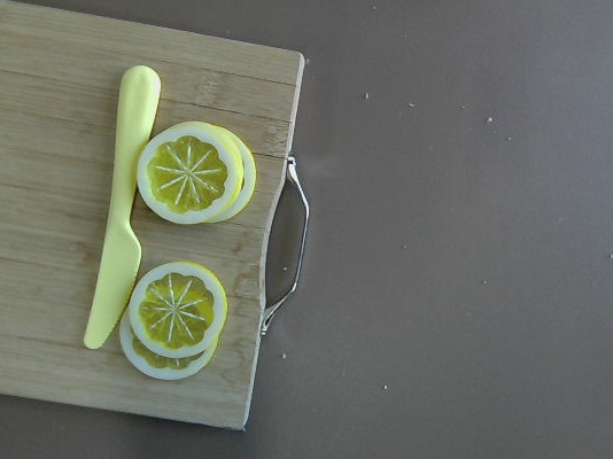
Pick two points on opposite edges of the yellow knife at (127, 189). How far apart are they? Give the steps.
Actual size ≈ 16.6 cm
Endpoints: (106, 339), (145, 67)
Size in the image = √((145 - 106)² + (339 - 67)²) = 275 px
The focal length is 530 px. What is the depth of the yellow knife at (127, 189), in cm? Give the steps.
Distance = focal length × actual size / size in the image = 530 × 16.6 / 275 = 32.0 cm
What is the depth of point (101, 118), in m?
0.32
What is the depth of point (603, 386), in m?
0.36
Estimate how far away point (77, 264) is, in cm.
32.2
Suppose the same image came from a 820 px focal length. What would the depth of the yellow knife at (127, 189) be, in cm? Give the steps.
Distance = focal length × actual size / size in the image = 820 × 16.6 / 275 = 49.5 cm
